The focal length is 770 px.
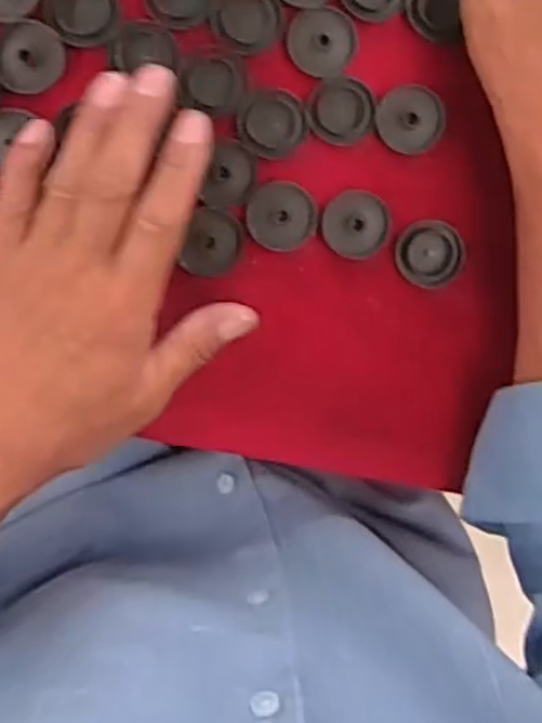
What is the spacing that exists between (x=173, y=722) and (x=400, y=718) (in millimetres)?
83

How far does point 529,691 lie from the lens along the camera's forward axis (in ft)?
1.023

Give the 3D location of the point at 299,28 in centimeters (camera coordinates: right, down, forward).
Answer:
(1.3, -15.8, 34.6)

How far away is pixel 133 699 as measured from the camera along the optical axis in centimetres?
32.7

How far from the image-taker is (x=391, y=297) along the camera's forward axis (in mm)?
382

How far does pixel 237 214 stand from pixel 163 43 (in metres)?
0.087

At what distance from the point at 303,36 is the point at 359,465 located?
0.217m

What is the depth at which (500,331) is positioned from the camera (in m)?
0.377

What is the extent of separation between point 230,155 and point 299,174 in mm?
34

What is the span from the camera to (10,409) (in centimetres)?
33.9

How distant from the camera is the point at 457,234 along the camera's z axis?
1.213 ft

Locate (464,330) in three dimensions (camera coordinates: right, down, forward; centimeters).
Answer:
(9.7, -1.6, 38.1)

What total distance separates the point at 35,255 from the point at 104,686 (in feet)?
0.565

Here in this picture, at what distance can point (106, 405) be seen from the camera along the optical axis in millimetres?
345

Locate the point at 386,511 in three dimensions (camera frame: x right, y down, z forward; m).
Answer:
(0.079, 0.096, 0.536)

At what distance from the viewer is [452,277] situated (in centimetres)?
37.4

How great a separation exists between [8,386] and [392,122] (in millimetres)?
207

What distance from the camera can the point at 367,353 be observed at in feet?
1.289
